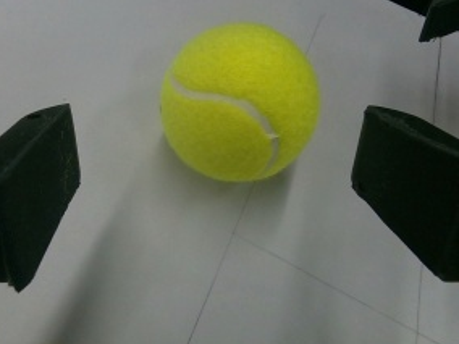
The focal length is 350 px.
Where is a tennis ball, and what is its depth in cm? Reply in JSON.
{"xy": [240, 96], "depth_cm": 12.1}
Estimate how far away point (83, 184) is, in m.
0.154
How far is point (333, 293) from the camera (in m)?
0.156
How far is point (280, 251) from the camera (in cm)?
16.0
